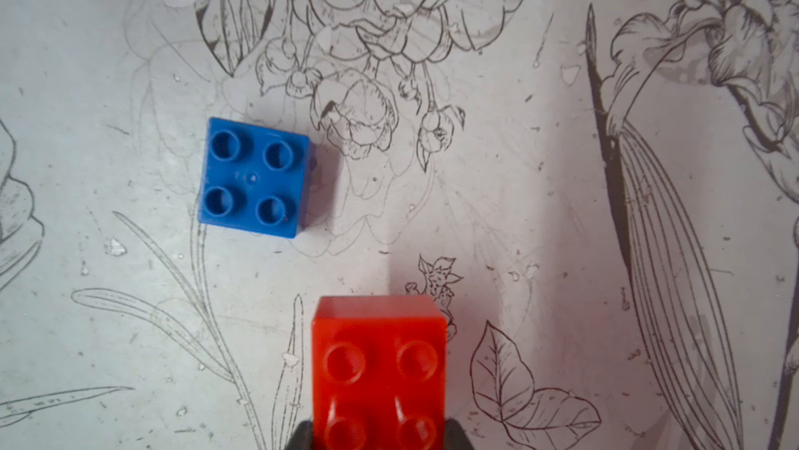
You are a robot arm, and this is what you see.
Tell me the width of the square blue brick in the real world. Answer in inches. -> 1.2 inches.
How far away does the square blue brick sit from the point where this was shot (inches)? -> 4.5 inches.
